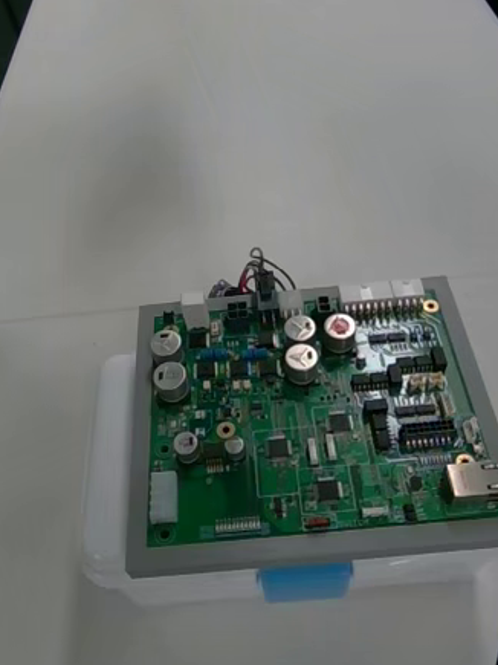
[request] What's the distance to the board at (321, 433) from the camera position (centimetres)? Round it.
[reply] 32
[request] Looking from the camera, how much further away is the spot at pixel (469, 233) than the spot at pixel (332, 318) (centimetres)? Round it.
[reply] 25
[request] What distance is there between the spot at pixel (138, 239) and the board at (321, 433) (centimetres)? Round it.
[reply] 37
